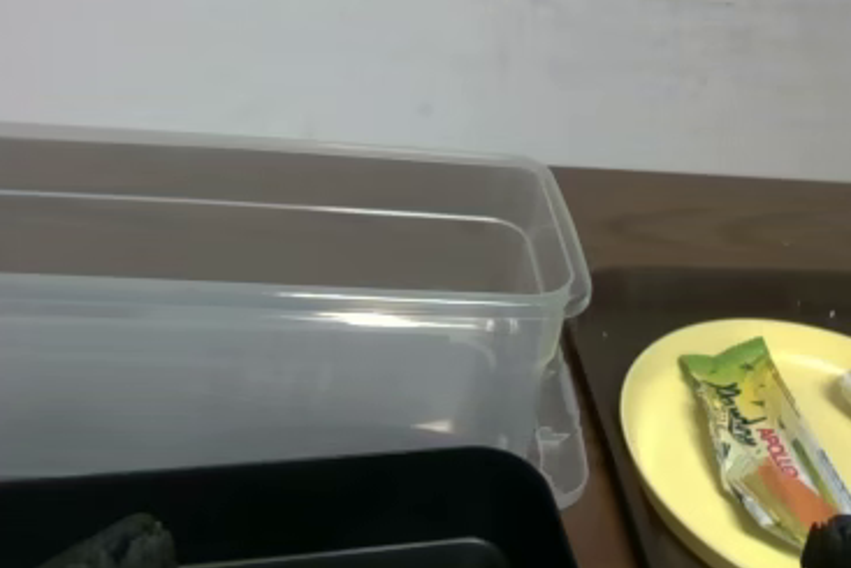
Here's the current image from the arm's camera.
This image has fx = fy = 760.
Should a hand pushing the snack wrapper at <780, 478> toward the gripper rest on its left side, camera's view?
Answer: No
Seen from the wrist camera, if the gripper carried a box over to the snack wrapper, which way would the gripper move, right or left?
Answer: Right
In normalised coordinates running from -1 at the right edge to +1 at the left edge, is the yellow plate at <817, 355>'s horizontal coordinate positive or negative?
Answer: Negative
